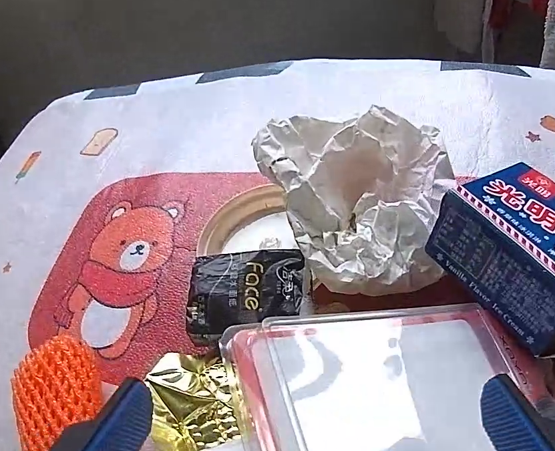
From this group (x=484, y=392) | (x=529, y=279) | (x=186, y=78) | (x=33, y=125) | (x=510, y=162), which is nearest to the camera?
(x=484, y=392)

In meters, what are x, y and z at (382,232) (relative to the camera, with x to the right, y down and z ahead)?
(0.055, 0.003, 0.211)

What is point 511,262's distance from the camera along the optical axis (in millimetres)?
155

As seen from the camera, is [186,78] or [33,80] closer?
[186,78]

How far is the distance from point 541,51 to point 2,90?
53.16 inches

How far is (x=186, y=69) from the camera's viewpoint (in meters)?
1.074

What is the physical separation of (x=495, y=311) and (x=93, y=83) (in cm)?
114.5

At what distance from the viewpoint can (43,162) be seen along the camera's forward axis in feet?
1.413

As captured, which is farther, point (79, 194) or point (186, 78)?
point (186, 78)

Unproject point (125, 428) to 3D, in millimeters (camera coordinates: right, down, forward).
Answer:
(-40, 51, 91)

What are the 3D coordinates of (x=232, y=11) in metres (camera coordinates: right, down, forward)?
(-0.127, -0.563, 0.972)

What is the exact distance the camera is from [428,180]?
234 millimetres

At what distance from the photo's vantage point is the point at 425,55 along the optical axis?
112.4cm

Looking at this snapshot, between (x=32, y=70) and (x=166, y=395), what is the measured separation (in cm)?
109.6

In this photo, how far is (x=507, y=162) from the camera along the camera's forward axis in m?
0.258

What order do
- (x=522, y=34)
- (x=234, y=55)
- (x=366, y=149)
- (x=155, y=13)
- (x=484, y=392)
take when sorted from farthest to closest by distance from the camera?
1. (x=234, y=55)
2. (x=155, y=13)
3. (x=522, y=34)
4. (x=366, y=149)
5. (x=484, y=392)

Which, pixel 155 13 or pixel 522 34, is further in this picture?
pixel 155 13

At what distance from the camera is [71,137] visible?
0.447 m

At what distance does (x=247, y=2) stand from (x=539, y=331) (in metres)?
1.045

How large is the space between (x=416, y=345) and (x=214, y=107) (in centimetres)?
32.2

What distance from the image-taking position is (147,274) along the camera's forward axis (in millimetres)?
277

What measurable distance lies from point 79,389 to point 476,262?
20.9 centimetres

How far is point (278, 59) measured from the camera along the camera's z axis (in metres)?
1.104
